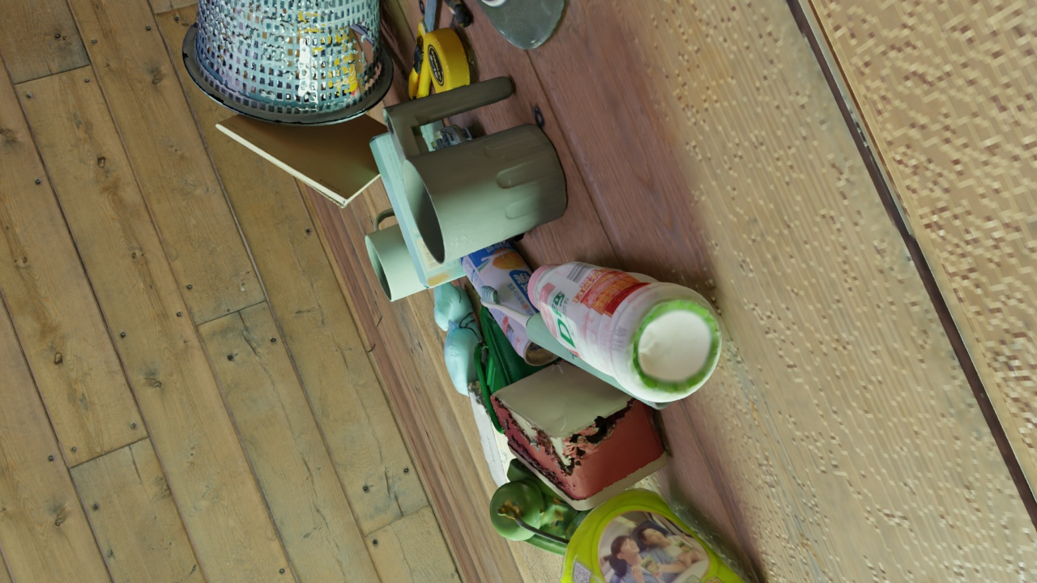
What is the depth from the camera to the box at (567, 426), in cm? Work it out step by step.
Edge pixels: (541, 369), (613, 496)
Physical span across the line of sight ≈ 12.0 cm
Span in pixels = √((613 − 541)² + (496 − 369)²) = 146 px
Focal length ≈ 740 px
Distance = focal length × physical span ÷ span in pixels = 740 × 12.0 ÷ 146 = 60.8 cm
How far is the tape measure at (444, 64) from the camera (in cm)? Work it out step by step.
Edge pixels: (439, 28), (455, 88)
Physical span across the line of sight ≈ 5.4 cm
Span in pixels = √((455 − 439)² + (88 − 28)²) = 62 px
Distance = focal length × physical span ÷ span in pixels = 740 × 5.4 ÷ 62 = 64.5 cm
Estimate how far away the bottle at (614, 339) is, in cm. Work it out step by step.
Edge pixels: (541, 266), (707, 381)
Physical span across the line of sight ≈ 13.5 cm
Span in pixels = √((707 − 541)² + (381 − 266)²) = 202 px
Distance = focal length × physical span ÷ span in pixels = 740 × 13.5 ÷ 202 = 49.5 cm
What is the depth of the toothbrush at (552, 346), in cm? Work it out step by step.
Edge pixels: (488, 294), (651, 406)
Physical span across the line of sight ≈ 15.4 cm
Span in pixels = √((651 − 488)² + (406 − 294)²) = 198 px
Distance = focal length × physical span ÷ span in pixels = 740 × 15.4 ÷ 198 = 57.6 cm
